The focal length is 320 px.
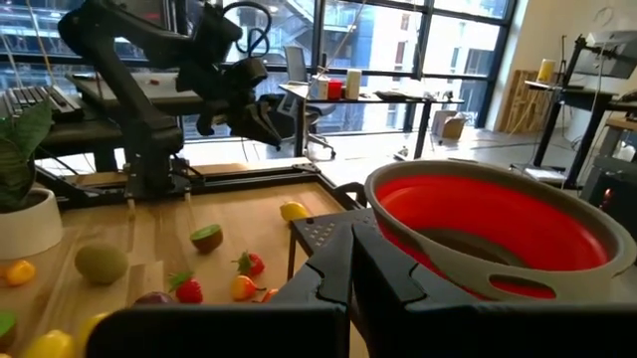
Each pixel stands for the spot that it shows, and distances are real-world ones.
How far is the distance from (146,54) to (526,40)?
523.5 centimetres

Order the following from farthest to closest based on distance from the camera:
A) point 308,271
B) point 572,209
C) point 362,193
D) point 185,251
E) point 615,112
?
1. point 615,112
2. point 362,193
3. point 185,251
4. point 572,209
5. point 308,271

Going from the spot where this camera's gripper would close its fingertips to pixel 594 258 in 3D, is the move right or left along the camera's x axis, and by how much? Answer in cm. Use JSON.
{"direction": "right", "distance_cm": 19.3}

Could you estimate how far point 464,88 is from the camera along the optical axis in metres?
4.714

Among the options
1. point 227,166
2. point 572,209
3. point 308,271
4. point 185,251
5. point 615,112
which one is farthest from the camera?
point 615,112

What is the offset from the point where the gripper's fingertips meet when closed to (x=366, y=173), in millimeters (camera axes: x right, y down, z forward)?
(409, -79, 3187)

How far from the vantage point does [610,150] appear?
2.613m

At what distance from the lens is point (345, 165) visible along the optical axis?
136.84 inches

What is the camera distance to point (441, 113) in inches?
170.99

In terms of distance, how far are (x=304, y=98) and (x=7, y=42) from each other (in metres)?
2.694

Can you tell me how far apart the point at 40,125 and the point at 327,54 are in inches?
142.58

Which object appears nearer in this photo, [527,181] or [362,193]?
[527,181]

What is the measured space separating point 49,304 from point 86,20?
50.3 centimetres

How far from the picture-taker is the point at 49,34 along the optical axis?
289.6cm

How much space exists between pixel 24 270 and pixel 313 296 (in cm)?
55.5

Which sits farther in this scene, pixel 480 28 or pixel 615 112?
pixel 480 28

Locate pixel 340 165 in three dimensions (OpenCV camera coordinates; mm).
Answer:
(164, -148, 3464)

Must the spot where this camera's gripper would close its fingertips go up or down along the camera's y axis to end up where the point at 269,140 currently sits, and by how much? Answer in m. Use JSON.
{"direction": "up", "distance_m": 0.083}

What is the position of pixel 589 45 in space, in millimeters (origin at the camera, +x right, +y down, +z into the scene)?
(2242, -1141, 2720)

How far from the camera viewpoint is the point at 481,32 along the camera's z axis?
4.455 m

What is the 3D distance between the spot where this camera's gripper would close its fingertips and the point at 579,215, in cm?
27.1

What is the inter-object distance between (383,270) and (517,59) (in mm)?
5456

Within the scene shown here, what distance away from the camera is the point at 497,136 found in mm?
4962

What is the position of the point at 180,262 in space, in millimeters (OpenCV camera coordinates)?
(-225, 128, 500)

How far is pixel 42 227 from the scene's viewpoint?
490 millimetres

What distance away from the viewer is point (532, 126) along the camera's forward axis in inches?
193.83

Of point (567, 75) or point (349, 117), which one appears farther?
point (349, 117)
